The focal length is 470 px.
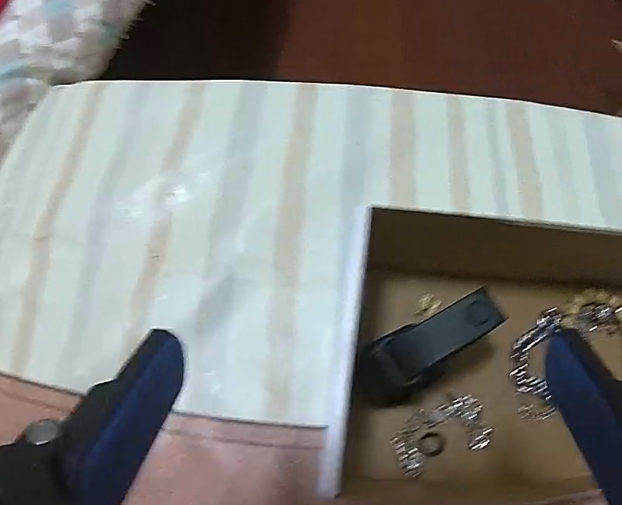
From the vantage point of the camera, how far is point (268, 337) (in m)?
0.249

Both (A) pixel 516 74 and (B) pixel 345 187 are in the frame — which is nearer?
(B) pixel 345 187

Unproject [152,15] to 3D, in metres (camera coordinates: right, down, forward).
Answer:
(-0.397, -0.553, 0.985)

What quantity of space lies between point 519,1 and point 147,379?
1.226m

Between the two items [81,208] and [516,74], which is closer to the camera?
[81,208]

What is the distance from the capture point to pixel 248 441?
0.229 m

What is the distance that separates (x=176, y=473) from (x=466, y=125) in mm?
278

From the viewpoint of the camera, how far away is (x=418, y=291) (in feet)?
0.831

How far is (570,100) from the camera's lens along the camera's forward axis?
0.852m

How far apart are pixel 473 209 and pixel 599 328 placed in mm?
107

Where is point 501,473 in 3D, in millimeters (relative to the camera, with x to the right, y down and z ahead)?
(95, 119, 214)

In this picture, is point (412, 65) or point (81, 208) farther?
point (412, 65)

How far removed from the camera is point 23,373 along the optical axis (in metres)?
0.243

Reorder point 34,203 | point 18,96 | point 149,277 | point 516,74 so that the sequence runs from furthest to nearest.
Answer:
point 516,74
point 18,96
point 34,203
point 149,277

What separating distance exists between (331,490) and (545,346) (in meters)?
0.150

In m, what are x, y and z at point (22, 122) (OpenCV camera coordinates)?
(-0.237, -0.096, 0.319)

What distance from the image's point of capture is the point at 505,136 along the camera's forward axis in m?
0.290

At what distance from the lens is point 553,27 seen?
0.937 m

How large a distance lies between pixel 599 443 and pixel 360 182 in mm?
224

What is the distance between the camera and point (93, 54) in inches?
14.97

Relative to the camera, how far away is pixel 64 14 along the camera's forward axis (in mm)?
353

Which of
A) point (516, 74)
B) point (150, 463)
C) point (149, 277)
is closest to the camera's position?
point (150, 463)

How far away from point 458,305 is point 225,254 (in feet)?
0.444
